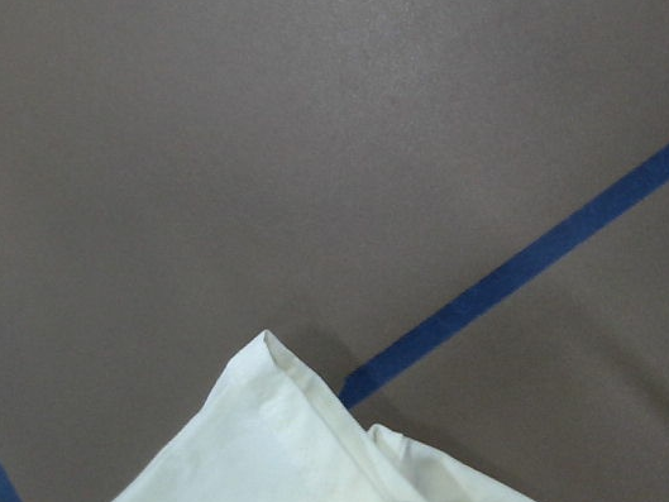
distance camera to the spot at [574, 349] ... 7.8 inches
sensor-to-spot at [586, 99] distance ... 8.2 inches
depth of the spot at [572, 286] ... 7.9 inches
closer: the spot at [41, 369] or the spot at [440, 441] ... The spot at [440, 441]
